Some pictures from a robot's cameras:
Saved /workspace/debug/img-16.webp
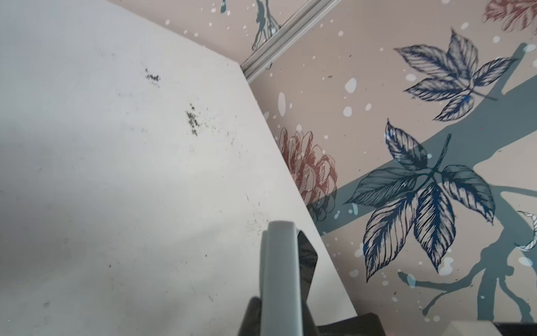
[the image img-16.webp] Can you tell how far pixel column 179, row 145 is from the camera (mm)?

421 mm

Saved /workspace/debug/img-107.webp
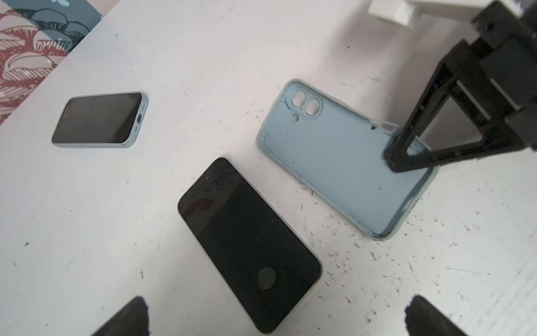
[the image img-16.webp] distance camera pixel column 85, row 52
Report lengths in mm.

359 mm

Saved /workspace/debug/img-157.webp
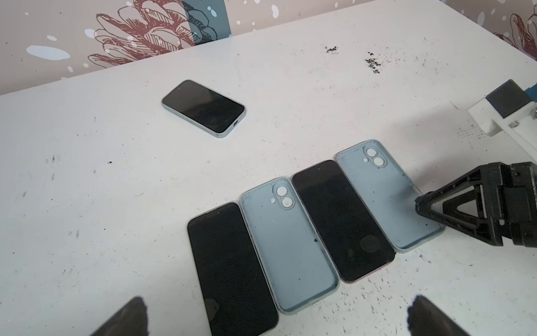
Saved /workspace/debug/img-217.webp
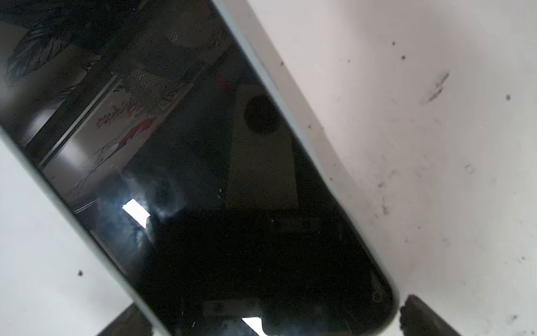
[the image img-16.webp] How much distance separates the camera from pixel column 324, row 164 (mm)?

710 mm

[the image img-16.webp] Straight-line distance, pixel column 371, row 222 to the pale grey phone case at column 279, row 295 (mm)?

634 mm

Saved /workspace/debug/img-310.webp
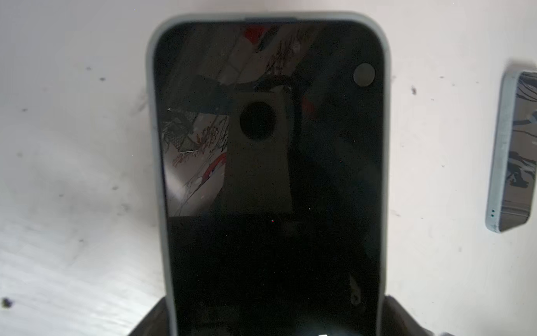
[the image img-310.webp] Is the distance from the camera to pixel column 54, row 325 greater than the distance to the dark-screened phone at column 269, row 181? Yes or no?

yes

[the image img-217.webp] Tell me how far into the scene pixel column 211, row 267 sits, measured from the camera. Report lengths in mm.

92 mm

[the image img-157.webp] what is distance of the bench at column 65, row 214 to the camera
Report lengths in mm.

374 mm

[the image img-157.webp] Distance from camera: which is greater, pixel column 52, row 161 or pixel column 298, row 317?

pixel column 52, row 161

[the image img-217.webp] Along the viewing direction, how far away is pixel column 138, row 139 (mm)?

85 mm

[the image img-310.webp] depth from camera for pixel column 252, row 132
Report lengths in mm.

78 mm

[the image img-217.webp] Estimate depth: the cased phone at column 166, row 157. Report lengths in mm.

86 mm

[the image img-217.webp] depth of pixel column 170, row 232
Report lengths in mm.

89 mm

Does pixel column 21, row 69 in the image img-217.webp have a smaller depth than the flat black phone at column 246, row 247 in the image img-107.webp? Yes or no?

yes

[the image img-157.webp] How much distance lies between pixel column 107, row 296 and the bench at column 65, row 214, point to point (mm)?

140 mm

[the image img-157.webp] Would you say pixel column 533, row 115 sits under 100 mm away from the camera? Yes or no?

no

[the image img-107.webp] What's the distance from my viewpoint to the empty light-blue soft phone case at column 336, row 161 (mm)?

231 mm

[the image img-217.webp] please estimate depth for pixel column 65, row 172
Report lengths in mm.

86 mm

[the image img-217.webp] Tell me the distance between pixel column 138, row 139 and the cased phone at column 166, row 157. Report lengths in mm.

10 mm

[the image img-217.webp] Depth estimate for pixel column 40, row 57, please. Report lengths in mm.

81 mm

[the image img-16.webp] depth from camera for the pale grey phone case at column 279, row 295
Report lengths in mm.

79 mm

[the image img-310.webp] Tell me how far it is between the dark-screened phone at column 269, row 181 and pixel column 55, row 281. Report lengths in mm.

99 mm

